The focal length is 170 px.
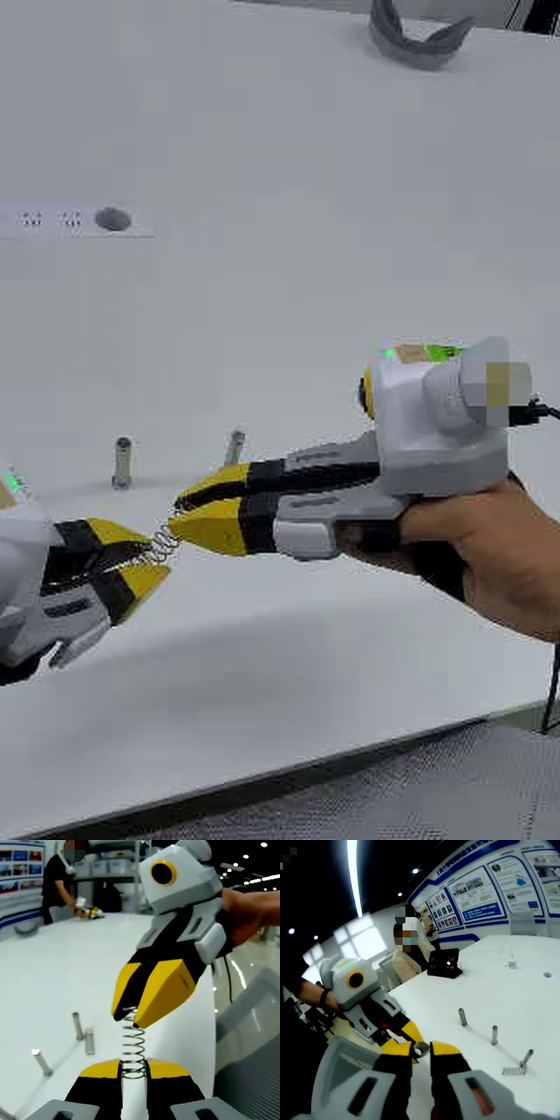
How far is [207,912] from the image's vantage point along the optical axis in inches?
5.22

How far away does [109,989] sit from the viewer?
441 mm

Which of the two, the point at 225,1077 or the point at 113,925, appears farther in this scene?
the point at 113,925

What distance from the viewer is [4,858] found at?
4.103 feet

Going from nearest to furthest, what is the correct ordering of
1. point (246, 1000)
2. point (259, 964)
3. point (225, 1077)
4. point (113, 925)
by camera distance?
point (225, 1077) → point (246, 1000) → point (113, 925) → point (259, 964)

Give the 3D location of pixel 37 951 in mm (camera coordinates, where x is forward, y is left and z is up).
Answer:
(674, 458, 131)

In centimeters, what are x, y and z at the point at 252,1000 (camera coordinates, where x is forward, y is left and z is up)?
(28.0, -21.5, -4.0)

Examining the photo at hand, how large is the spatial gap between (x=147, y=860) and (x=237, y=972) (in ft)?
9.52

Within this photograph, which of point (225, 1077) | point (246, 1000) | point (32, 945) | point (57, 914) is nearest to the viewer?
point (225, 1077)

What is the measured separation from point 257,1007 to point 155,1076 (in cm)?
27.4

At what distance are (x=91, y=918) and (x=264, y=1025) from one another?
142.9 centimetres

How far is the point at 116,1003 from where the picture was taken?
0.399 feet

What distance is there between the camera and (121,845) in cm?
196.4

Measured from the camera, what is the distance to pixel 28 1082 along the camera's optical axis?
0.621ft

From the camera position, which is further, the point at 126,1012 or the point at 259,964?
the point at 259,964

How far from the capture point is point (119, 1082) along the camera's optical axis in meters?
0.08

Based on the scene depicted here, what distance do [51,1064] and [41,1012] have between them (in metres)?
0.14

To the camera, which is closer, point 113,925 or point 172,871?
point 172,871

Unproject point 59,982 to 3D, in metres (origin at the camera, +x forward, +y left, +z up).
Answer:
(0.453, 0.227, -0.006)

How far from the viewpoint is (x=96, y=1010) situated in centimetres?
36.2

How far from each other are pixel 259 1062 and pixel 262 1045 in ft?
0.10

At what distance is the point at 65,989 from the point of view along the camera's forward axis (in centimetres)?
42.5

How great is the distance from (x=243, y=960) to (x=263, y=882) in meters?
4.48
